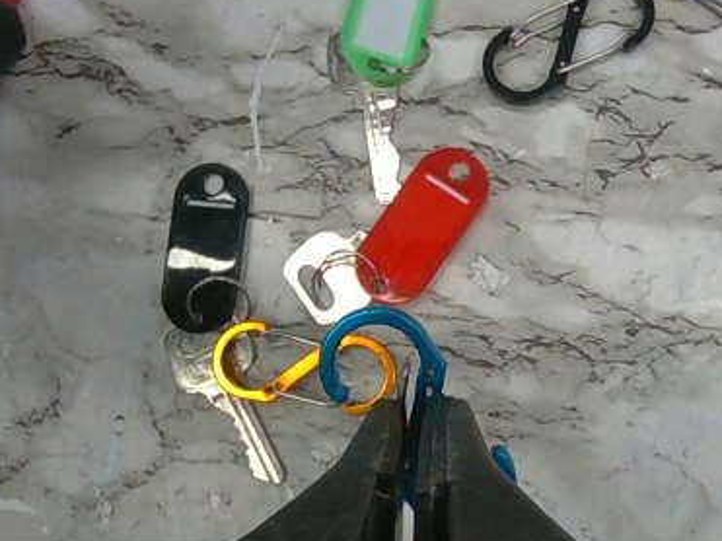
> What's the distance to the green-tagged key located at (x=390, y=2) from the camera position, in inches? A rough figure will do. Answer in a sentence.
The depth of the green-tagged key located at (x=390, y=2) is 9 in.
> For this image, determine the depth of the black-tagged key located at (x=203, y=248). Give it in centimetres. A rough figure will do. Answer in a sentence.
The black-tagged key located at (x=203, y=248) lies at roughly 22 cm from the camera.
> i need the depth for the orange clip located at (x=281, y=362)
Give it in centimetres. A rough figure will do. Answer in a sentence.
In camera coordinates, the orange clip located at (x=281, y=362) has a depth of 22 cm.
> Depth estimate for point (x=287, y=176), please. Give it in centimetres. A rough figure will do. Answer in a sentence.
From where the picture was taken, point (x=287, y=176) is about 23 cm away.
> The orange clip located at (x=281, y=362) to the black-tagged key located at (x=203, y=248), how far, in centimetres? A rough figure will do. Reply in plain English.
Straight-line distance, the orange clip located at (x=281, y=362) to the black-tagged key located at (x=203, y=248): 4 cm.
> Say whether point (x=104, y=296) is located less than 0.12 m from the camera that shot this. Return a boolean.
False
